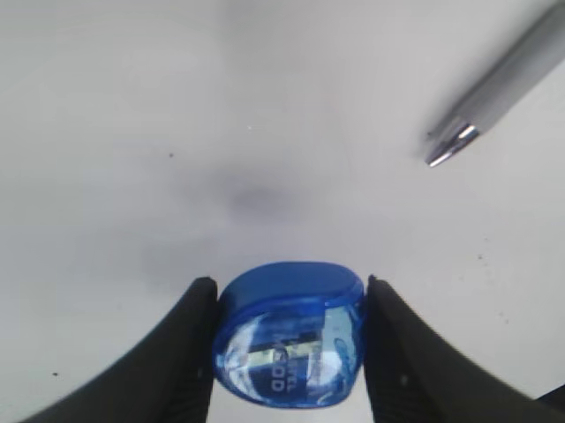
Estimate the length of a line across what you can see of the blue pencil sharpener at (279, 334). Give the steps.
Actual size ≈ 3.4 cm
Edges: (216, 334), (361, 334)
Size in pixels = 361 − 216 = 145 px
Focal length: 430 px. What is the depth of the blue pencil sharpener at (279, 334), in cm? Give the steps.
Distance = focal length × actual size ÷ size in pixels = 430 × 3.4 ÷ 145 = 10.1 cm
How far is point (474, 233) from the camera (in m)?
0.162
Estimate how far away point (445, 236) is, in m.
0.161
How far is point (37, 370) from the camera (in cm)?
16.8
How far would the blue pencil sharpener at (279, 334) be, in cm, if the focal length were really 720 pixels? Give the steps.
Distance = focal length × actual size ÷ size in pixels = 720 × 3.4 ÷ 145 = 16.9 cm
